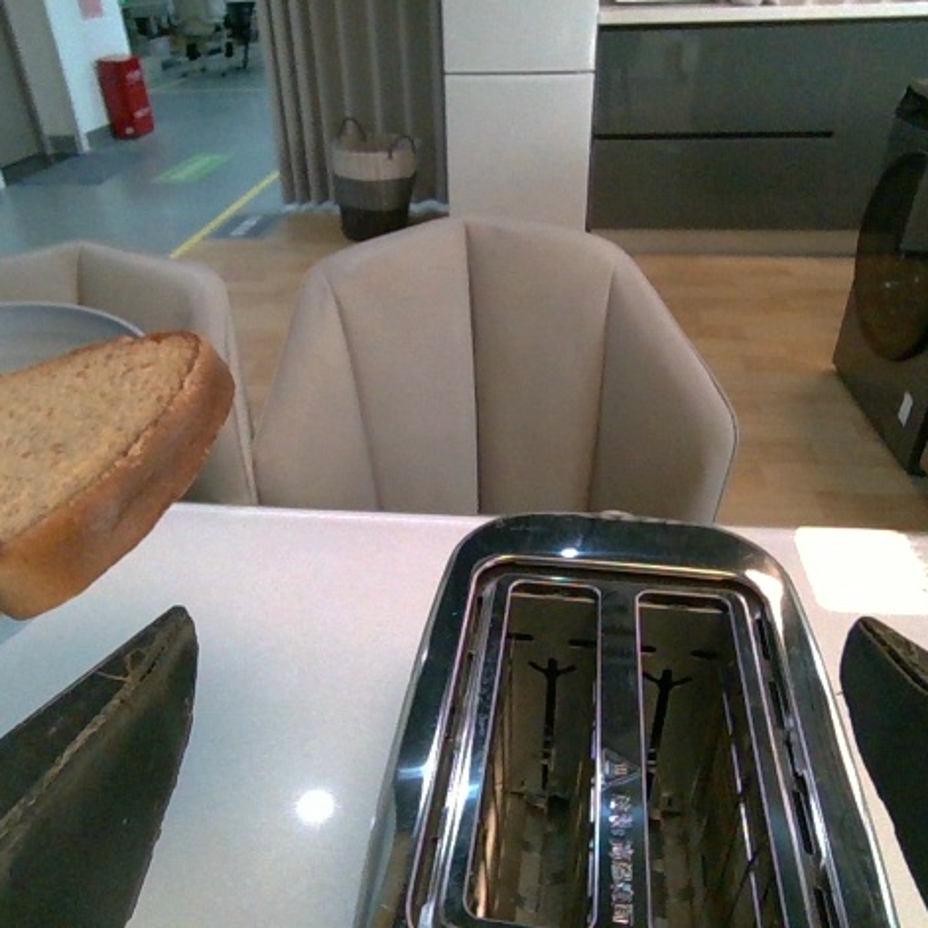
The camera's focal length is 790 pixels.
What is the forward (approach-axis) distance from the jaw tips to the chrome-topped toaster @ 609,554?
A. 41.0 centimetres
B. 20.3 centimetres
B
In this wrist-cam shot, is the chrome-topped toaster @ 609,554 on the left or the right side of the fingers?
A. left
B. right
B
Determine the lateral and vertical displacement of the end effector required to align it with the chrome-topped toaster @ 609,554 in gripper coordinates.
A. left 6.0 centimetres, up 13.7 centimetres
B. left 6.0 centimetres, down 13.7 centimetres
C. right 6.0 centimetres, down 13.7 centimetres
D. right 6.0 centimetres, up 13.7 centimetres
C
